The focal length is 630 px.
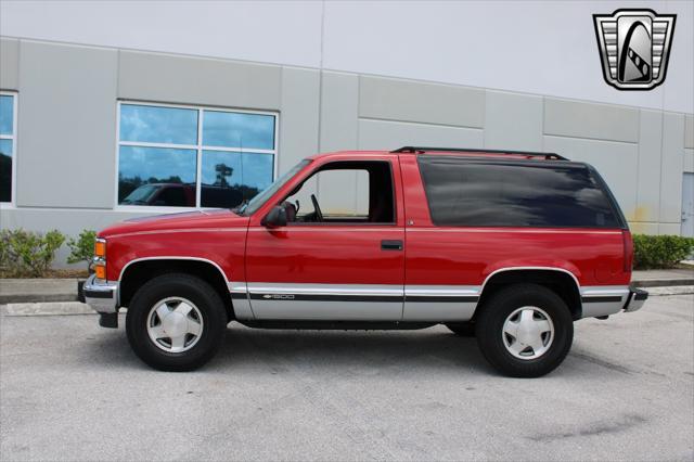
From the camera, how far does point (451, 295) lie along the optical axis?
17.8ft

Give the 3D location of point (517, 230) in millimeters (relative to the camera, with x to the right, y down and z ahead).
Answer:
(1489, -5, 5473)

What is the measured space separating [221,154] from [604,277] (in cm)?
833

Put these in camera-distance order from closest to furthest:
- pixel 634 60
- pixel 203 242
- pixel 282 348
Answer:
pixel 203 242 → pixel 282 348 → pixel 634 60

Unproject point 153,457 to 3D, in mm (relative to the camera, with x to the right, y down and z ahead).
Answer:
(-1123, 1312, 3643)

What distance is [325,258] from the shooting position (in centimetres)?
533

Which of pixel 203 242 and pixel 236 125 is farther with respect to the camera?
pixel 236 125

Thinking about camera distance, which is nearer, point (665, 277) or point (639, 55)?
point (665, 277)

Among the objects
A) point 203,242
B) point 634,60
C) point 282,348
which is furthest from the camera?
point 634,60

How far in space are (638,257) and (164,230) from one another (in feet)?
38.4

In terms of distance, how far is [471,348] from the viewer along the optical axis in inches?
260

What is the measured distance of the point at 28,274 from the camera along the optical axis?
1029 cm

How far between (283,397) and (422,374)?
54.5 inches

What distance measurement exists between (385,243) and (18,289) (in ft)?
20.1

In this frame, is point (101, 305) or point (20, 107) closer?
point (101, 305)

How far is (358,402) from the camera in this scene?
15.5 ft

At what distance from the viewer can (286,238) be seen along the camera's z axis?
5309 mm

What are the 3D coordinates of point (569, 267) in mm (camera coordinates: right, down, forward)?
(1939, 316, 5461)

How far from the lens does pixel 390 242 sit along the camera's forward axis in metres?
5.35

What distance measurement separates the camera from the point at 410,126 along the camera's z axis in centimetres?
1323

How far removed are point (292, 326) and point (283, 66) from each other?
7.88 meters

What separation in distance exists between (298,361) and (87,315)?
3554mm

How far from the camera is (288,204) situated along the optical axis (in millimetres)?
5629
